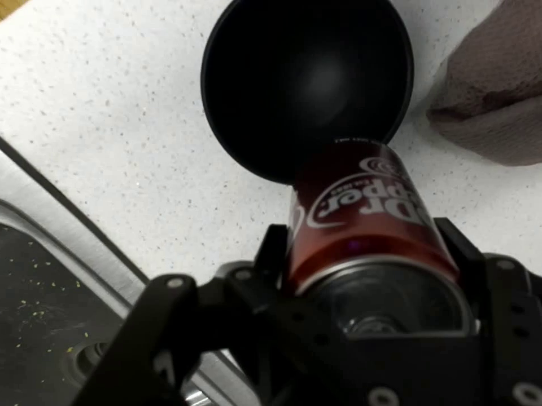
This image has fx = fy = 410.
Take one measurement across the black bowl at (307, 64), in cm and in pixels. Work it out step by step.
Actual size ≈ 12.6 cm
Opposite edges: (201, 91), (411, 91)
Size in the image = 411 − 201 = 210 px
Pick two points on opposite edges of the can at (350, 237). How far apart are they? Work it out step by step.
Actual size ≈ 5.0 cm
Opposite edges: (290, 239), (440, 235)
Size in the image = √((440 − 290)² + (239 − 235)²) = 150 px
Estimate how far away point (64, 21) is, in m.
0.26
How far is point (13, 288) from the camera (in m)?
0.48
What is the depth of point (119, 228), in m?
0.34
